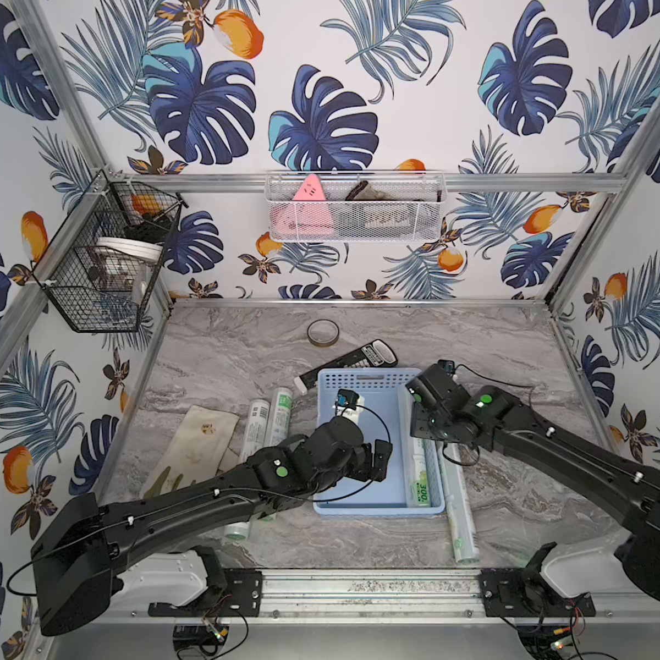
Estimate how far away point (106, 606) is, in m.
0.446
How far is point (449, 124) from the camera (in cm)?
88.5
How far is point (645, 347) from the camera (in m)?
0.907
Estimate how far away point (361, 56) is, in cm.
78.1
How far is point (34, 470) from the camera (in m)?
0.748
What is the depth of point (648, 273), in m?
0.900
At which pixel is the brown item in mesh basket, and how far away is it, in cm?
(363, 191), 91.9 cm
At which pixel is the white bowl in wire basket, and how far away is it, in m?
(110, 252), 0.794 m
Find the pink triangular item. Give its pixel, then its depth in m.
(309, 215), 0.886 m
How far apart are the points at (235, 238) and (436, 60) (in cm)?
62.9
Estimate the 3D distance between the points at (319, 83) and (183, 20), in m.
0.259
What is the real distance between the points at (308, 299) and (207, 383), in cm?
41.0
